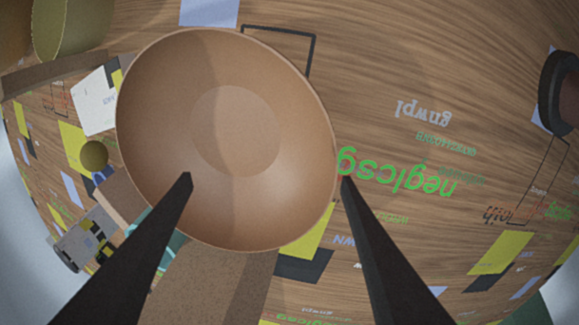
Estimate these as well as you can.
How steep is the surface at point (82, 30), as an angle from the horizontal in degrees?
85
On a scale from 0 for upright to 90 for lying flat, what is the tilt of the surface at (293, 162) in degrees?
60
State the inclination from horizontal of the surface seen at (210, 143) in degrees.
0
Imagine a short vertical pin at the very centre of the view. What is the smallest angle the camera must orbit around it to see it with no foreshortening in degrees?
59
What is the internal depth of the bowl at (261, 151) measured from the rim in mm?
53
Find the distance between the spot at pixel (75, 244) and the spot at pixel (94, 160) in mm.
122
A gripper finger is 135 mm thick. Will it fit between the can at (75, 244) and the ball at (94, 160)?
No.
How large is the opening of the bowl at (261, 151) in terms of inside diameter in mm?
171
